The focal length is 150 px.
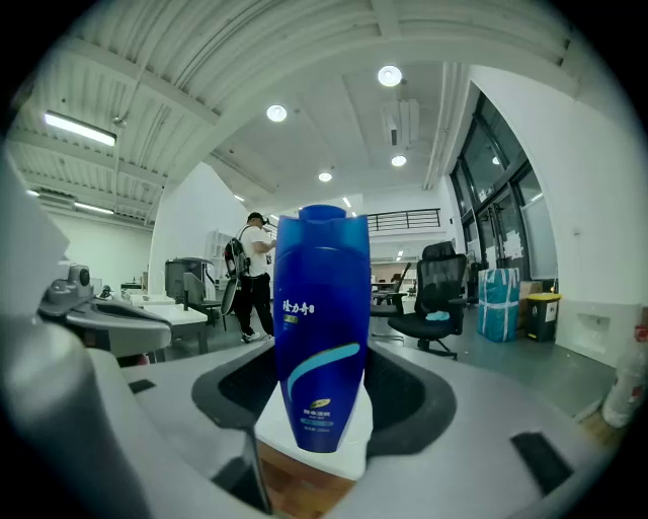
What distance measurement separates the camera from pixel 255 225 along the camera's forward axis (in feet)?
5.607

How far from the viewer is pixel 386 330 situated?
7.056 feet

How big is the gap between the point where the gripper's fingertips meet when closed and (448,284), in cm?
149.3

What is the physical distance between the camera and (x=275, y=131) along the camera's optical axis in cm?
388.9

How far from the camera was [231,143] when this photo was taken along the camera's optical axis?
162.78 inches

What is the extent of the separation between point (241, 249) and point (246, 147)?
17.723ft

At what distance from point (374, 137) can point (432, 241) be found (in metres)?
4.169

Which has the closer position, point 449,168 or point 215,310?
point 215,310

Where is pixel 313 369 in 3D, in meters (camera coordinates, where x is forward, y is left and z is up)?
(0.069, 0.005, -0.052)

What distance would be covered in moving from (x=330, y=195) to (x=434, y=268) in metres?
6.573

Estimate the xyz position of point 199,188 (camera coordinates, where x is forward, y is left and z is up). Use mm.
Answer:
(2636, 2766, 1743)

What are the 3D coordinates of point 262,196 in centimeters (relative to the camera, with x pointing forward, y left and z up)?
(758.6, 334.6, 381.9)

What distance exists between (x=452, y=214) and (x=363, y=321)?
5.857 metres

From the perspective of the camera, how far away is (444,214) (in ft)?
14.506

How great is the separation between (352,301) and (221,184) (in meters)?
4.696

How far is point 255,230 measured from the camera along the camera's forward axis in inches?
64.37

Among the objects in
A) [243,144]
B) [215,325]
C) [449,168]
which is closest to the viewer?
[215,325]

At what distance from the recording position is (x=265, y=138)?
4.138 meters

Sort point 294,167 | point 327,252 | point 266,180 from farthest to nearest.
point 266,180 > point 294,167 > point 327,252

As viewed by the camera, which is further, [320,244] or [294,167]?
[294,167]

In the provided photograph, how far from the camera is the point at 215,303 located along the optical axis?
5.860 ft

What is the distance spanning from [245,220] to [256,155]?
300.0 centimetres

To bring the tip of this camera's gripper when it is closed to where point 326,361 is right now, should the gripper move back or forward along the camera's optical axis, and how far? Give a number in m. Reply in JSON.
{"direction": "back", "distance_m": 0.037}

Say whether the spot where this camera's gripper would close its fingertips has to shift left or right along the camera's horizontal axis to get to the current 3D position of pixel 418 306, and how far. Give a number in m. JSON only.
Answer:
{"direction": "right", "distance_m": 0.938}

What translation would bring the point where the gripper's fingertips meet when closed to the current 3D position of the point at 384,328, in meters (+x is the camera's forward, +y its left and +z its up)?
(2.154, -0.968, -0.950)

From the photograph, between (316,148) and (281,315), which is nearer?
(281,315)

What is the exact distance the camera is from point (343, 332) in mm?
71
